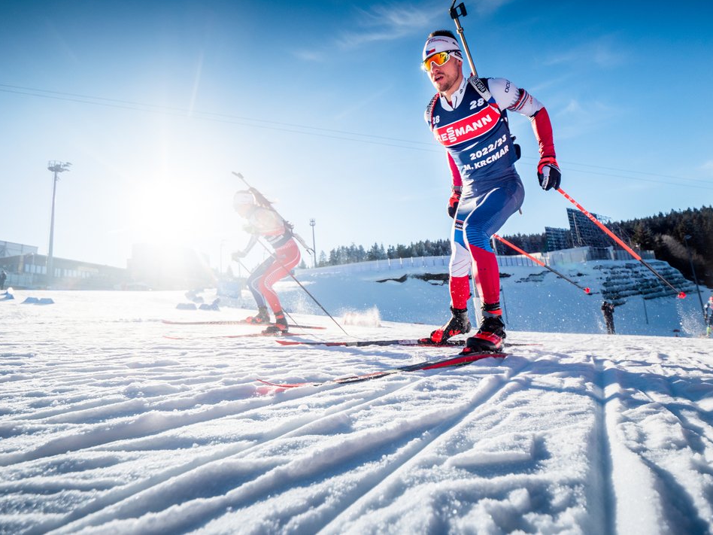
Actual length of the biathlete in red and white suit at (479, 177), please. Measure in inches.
roughly 62.4 in
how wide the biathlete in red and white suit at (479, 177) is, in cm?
roughly 52.9 cm
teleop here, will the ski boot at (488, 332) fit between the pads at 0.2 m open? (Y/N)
Y
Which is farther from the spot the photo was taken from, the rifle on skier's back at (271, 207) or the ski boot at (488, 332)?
the rifle on skier's back
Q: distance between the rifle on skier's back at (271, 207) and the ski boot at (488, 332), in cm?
roughly 254.8 cm
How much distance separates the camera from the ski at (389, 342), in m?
roughly 2.182 m
